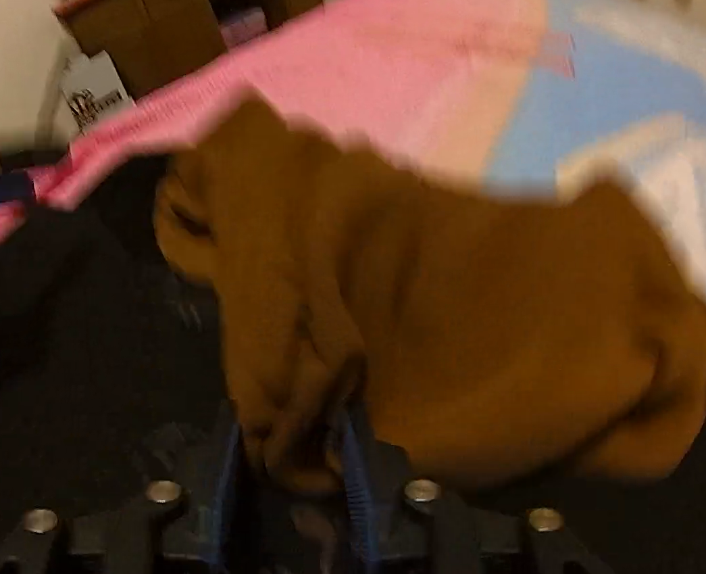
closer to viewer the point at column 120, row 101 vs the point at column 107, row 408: point at column 107, row 408
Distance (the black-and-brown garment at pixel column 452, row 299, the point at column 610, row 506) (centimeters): 8.7
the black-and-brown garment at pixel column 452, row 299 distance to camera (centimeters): 13.3
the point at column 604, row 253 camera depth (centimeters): 14.1
